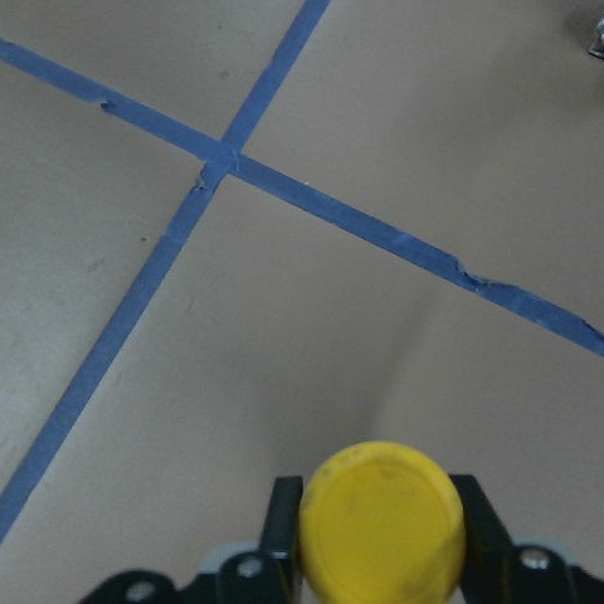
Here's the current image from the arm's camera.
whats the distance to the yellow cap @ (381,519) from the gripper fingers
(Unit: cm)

3.5 cm

